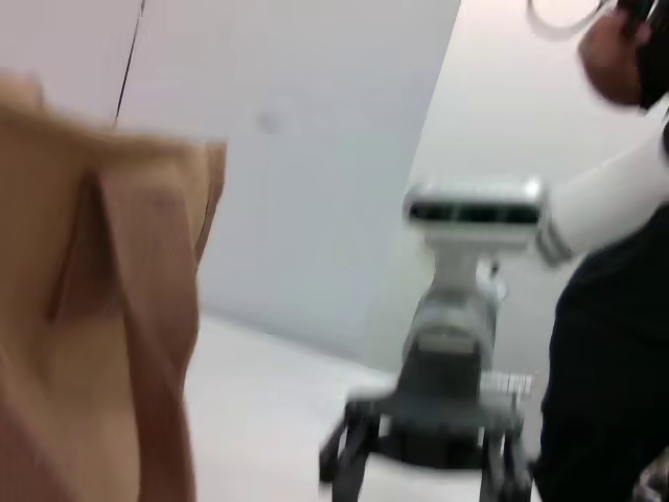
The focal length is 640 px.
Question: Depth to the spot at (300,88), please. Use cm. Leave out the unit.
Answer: 80.4

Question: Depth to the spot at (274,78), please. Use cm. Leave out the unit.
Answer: 80.3

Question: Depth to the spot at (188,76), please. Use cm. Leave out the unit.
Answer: 80.3

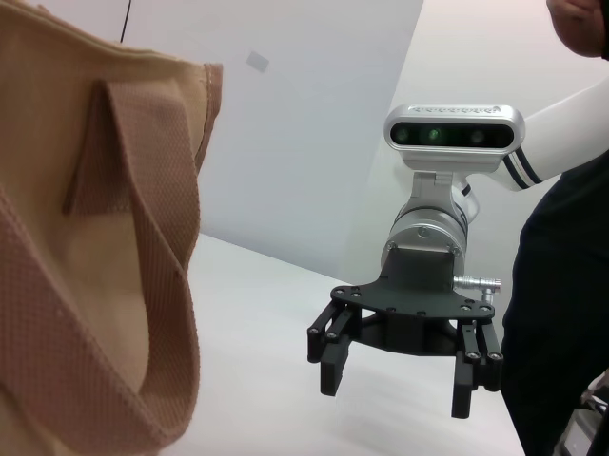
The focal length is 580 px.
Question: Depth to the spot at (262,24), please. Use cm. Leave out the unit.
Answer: 79.1

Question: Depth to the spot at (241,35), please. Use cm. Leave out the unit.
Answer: 79.6

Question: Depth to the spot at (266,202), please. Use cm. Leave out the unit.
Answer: 84.7

